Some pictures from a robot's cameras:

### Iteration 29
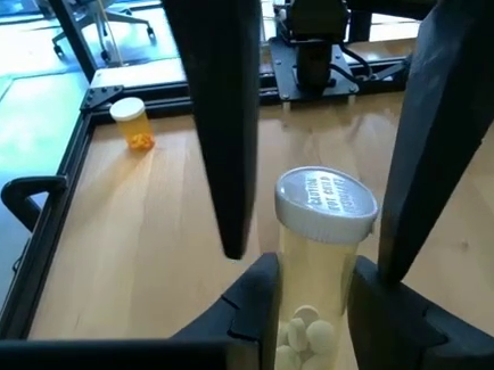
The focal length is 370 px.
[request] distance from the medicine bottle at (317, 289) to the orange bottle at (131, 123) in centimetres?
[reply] The estimated distance from the orange bottle at (131, 123) to the medicine bottle at (317, 289) is 49.1 cm.

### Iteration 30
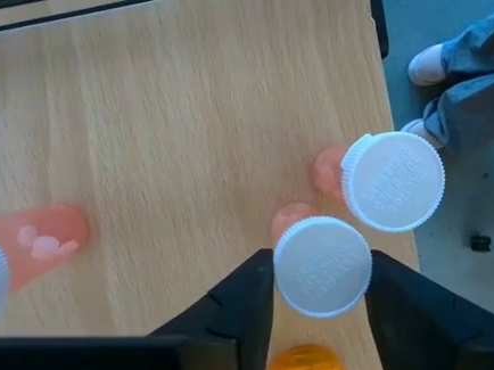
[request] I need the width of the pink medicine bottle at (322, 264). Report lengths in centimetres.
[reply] The width across the pink medicine bottle at (322, 264) works out to 2.6 cm.
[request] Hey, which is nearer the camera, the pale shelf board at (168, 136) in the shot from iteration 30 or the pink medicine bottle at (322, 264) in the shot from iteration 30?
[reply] The pale shelf board at (168, 136) in the shot from iteration 30 and the pink medicine bottle at (322, 264) in the shot from iteration 30 differ in depth, and the closer of them is the pink medicine bottle.
